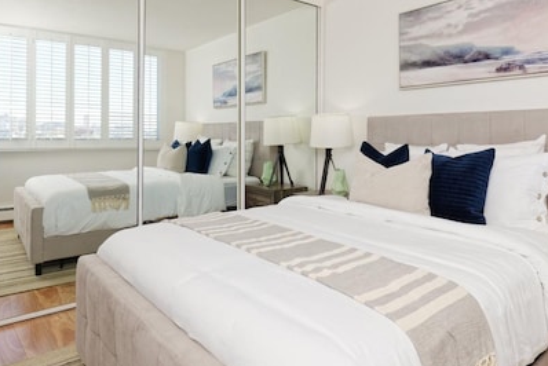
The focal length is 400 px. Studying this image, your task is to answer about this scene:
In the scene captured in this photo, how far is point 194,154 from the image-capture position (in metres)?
3.27

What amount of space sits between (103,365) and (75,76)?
6.36 feet

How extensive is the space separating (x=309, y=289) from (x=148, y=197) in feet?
6.98

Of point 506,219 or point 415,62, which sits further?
point 415,62

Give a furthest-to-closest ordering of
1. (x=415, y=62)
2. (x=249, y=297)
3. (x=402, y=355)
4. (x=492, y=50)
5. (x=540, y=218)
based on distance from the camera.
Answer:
1. (x=415, y=62)
2. (x=492, y=50)
3. (x=540, y=218)
4. (x=249, y=297)
5. (x=402, y=355)

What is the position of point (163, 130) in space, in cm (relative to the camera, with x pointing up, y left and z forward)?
(41, 82, 307)

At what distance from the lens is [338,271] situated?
139cm

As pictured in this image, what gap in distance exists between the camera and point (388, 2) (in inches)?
125

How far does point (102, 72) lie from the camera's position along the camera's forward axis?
287cm

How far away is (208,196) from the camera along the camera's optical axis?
134 inches

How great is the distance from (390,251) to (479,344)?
486mm

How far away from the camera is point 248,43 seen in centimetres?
344

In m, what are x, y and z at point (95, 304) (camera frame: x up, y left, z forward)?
(-0.49, 0.72, 1.79)

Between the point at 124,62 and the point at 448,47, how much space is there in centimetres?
235

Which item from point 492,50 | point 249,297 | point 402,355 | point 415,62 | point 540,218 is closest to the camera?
point 402,355

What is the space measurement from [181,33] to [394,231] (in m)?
2.26

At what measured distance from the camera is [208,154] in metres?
3.36

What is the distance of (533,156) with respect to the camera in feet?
6.92

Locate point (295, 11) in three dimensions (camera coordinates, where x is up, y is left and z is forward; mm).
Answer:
(1652, -207, 3707)

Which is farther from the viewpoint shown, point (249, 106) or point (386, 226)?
point (249, 106)

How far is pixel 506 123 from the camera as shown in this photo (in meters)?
2.45

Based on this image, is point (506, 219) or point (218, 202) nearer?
point (506, 219)

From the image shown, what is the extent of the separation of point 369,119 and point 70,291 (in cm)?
261
